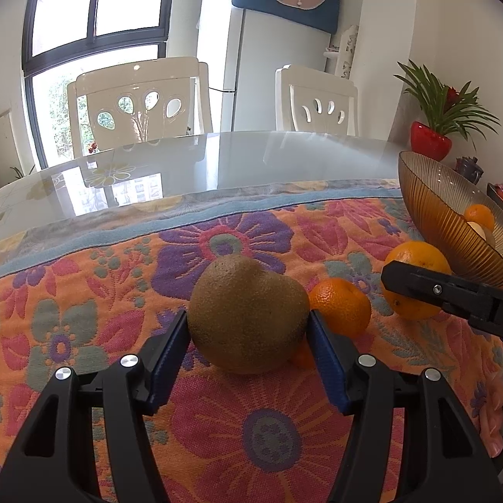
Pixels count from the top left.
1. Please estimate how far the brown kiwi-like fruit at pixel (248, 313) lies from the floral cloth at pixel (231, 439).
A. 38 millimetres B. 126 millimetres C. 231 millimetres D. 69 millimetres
D.
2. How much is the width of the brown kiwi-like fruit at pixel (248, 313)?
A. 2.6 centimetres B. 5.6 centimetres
B.
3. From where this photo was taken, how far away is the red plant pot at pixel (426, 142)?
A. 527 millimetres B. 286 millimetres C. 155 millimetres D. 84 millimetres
A.
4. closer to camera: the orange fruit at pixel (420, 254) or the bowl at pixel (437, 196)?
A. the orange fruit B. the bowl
A.
